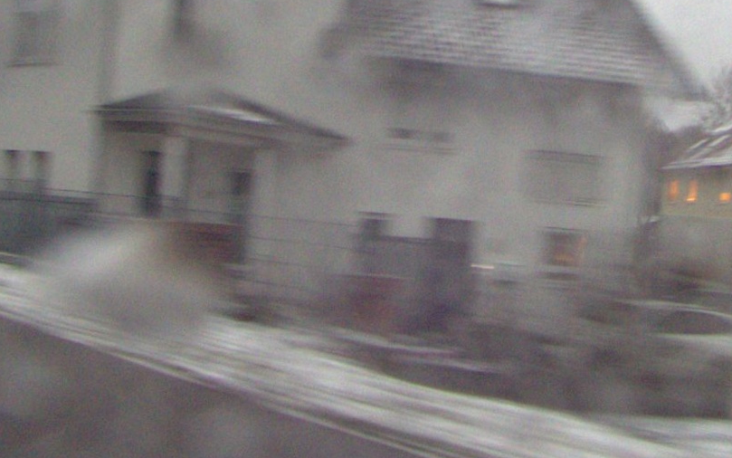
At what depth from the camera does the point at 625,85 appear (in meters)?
18.4

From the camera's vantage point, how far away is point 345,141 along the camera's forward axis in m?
18.8

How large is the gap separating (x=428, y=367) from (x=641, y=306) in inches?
351

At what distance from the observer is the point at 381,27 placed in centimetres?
1903

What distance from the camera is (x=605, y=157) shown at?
1943 cm

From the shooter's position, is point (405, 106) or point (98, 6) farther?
point (405, 106)

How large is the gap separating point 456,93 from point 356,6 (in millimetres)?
2920

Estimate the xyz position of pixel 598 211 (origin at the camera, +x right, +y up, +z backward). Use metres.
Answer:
(5.18, 0.37, -19.41)

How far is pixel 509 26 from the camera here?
19996 millimetres

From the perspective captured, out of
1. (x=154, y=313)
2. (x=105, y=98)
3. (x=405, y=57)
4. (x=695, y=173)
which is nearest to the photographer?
(x=154, y=313)

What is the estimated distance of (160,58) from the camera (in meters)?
17.7

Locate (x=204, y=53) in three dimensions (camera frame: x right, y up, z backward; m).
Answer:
(-3.25, 3.43, -18.45)

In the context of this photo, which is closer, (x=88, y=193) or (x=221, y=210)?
(x=88, y=193)

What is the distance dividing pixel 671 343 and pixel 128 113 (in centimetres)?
1220

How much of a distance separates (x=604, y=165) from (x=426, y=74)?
14.5 ft

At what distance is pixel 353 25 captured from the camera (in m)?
18.9

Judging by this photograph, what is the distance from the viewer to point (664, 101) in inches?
723

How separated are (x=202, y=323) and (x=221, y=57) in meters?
11.0

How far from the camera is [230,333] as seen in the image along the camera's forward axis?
818 centimetres

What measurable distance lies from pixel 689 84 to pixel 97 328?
14.9m

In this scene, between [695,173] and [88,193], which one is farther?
[695,173]

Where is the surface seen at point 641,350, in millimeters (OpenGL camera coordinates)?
(2053, -870, -6494)

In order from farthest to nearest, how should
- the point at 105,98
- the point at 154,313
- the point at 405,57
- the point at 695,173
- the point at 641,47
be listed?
the point at 695,173, the point at 641,47, the point at 405,57, the point at 105,98, the point at 154,313
